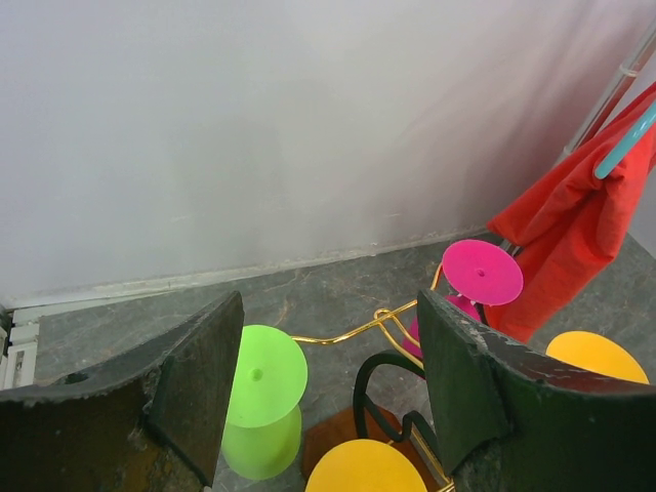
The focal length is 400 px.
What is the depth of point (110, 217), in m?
0.499
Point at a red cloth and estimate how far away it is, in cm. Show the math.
Location: (570, 220)
Opposite edges: (546, 175), (617, 252)
Apparent size = √((617 - 546)² + (252 - 175)²) = 105 px
True size ≈ 12.4 cm
Distance from the camera = focal length × true size / apparent size = 400 × 12.4 / 105 = 47.2 cm
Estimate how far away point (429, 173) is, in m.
0.615
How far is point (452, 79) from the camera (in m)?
0.496
